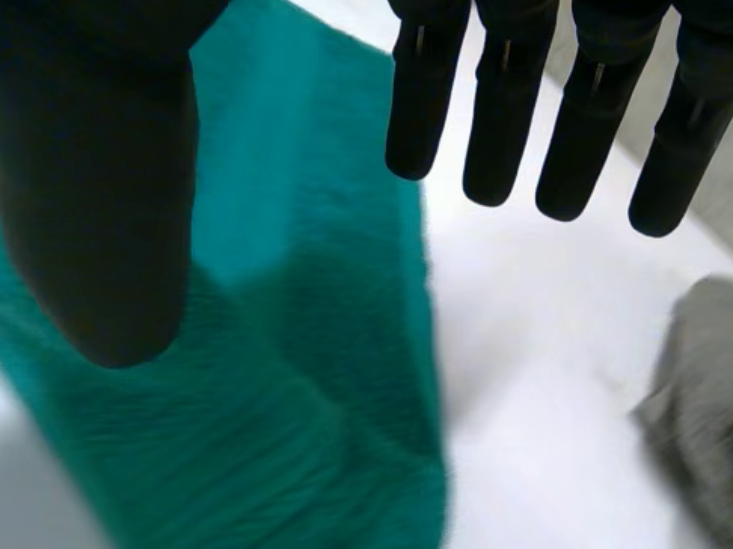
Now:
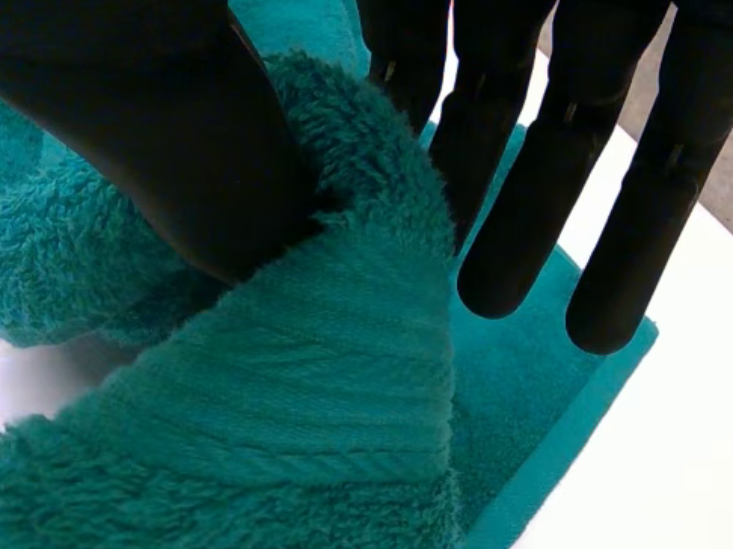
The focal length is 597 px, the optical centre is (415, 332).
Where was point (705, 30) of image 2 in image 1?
on the gripper
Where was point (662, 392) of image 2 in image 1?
[488, 218]
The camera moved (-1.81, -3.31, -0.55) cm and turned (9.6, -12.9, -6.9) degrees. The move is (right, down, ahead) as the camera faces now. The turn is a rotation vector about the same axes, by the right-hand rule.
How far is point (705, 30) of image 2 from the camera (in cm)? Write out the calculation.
In image 1: it moves with the camera, so can't triangulate
Depth ≈ 9.6 cm
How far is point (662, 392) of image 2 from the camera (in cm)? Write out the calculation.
In image 1: (488, 218)
Lens distortion: small
Without the rotation = (488, 218) rotated by (-9.6, 12.9, 6.9) degrees = (636, 334)
Disparity in y = 334 − 392 = -58 px
Pixels from centre = 334 − 332 = 2 px
Depth = (focal length × move down − pixels from centre × move ahead) ÷ disparity = (597 × (-3.31) − 2 × (-0.55)) ÷ (-58) = (-1976.07 − (-1.1)) ÷ (-58) = -1974.97 ÷ (-58) = 34.1 cm
